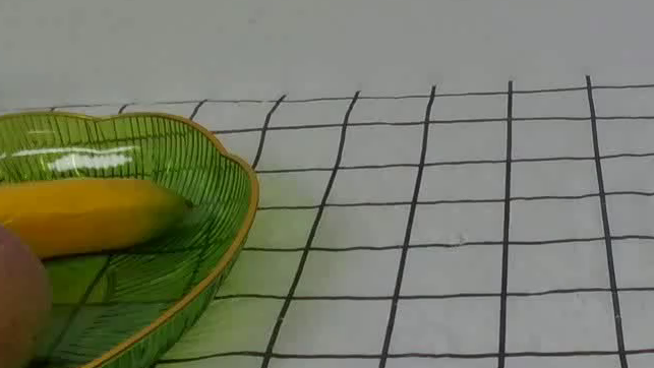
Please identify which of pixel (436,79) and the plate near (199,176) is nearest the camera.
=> The plate near (199,176).
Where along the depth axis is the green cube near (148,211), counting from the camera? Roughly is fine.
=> Can't see any green cube.
